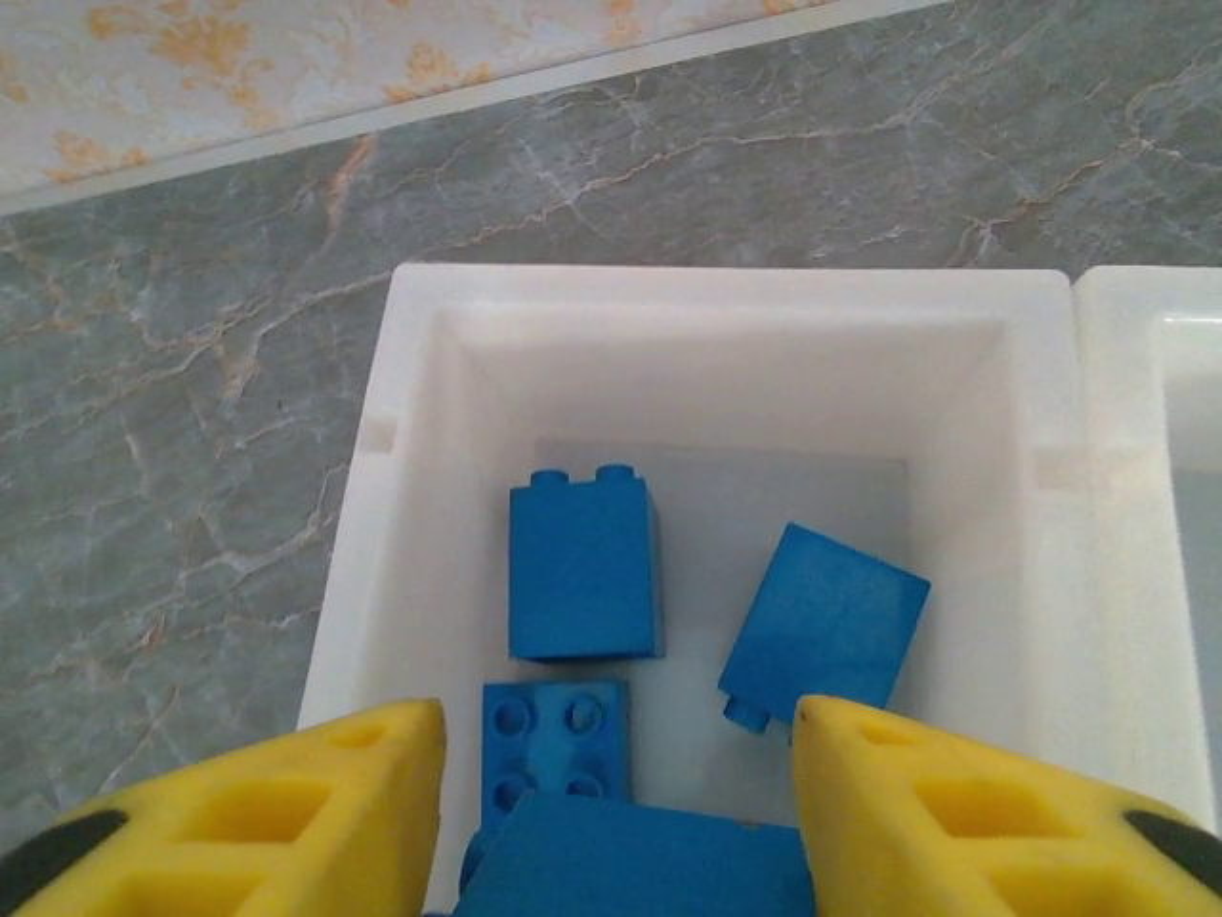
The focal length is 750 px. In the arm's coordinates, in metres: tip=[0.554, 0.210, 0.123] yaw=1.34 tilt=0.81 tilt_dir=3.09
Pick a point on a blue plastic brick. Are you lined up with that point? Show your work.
Blue plastic brick: at (829, 625)
Going straight down, the gripper lands at: (692, 725)
Gap right in the picture: about 0.031 m
Gap up in the picture: about 0.020 m
Picture right, in the arm's axes = (cos(yaw), sin(yaw)) = (cos(1.34), sin(1.34)) = (0.229, 0.973)
Picture up, in the arm's axes = (-sin(yaw), cos(yaw)) = (-0.973, 0.229)
Move = gap right * picture right + gap up * picture up = 0.031 * (0.229, 0.973) + 0.020 * (-0.973, 0.229) = (-0.012, 0.035) m
New position = tip + move = (0.554, 0.210) + (-0.012, 0.035) = (0.542, 0.245) m
Length of the move = sqrt((-0.012)^2 + 0.035^2) = 0.037 m
Lined up (within 0.02 m)? 0.037 >= 0.02, so no
